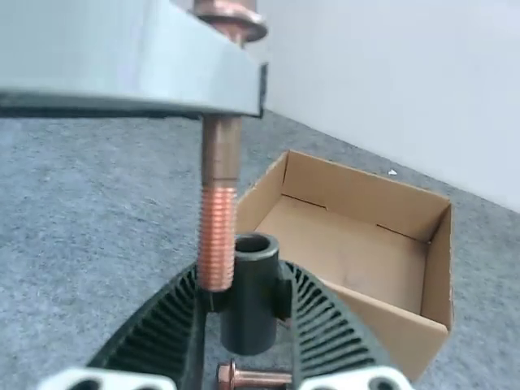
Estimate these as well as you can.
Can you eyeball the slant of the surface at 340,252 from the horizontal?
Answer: 1 deg
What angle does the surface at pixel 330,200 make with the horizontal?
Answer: 89 deg
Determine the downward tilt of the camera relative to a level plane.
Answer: 34 deg
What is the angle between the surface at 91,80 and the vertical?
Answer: 20 deg
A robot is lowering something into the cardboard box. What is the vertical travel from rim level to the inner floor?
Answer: 0.05 m
